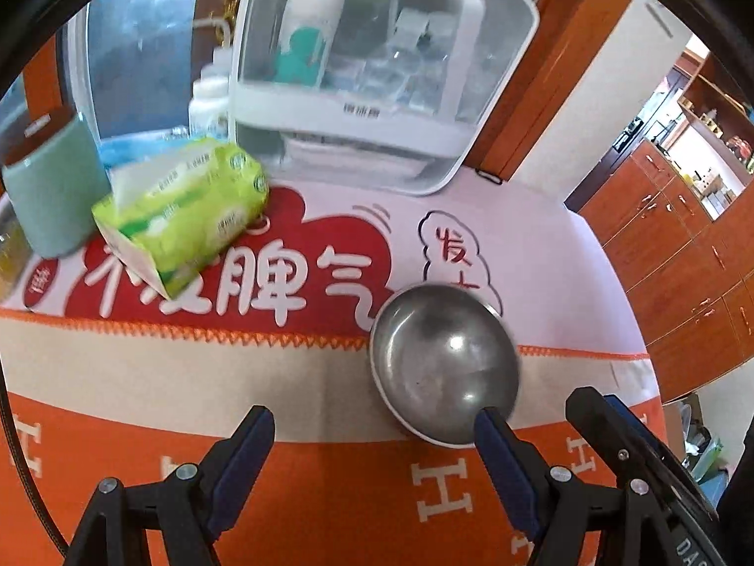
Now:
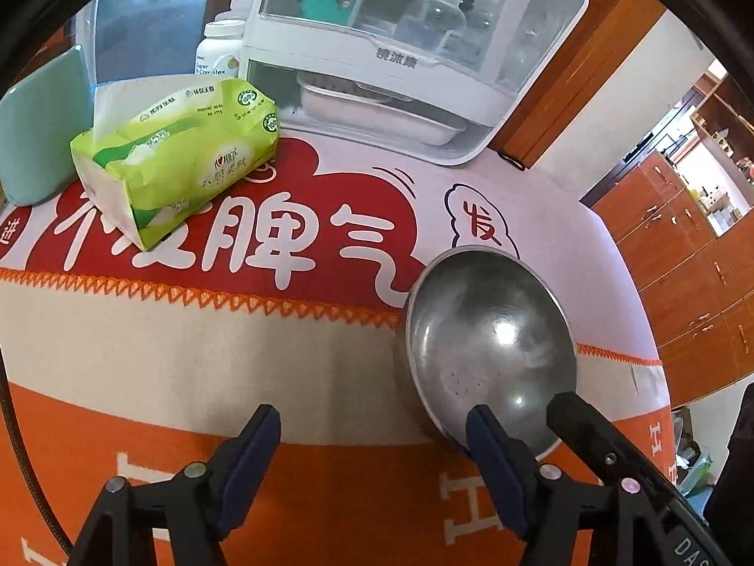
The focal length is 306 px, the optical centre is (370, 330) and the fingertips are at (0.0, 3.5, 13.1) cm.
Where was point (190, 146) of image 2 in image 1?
[197, 216]
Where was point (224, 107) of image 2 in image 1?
[220, 173]
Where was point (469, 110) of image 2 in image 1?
[432, 145]
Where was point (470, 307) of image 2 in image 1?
[427, 331]
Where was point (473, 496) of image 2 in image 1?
[442, 483]
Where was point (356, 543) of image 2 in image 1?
[345, 519]
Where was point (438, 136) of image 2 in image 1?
[408, 171]
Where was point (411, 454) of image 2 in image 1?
[387, 448]
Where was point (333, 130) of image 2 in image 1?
[316, 175]
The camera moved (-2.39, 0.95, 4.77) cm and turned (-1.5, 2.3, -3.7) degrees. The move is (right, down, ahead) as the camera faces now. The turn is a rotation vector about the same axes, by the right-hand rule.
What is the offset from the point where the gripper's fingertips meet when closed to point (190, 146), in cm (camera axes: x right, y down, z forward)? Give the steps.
In image 1: (197, 216)
Lens distortion: too large to triangulate
Depth ~ 12.7 cm
Right of the camera ~ -10.2 cm
Down from the camera ~ -10.4 cm
Offset = (right, down, depth) - fingertips = (-10.2, -10.4, 12.7) - (0.0, 3.5, 13.1) = (-10.2, -13.9, -0.4) cm
If I closed now, would that point be between the fingertips? no
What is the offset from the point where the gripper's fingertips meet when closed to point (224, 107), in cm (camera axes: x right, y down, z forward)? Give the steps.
In image 1: (220, 173)
Lens distortion: too large to triangulate
Depth ~ 14.3 cm
Right of the camera ~ -9.6 cm
Down from the camera ~ -14.6 cm
Offset = (right, down, depth) - fingertips = (-9.6, -14.6, 14.3) - (0.0, 3.5, 13.1) = (-9.6, -18.1, 1.2) cm
If I closed now, would that point be between the fingertips? no
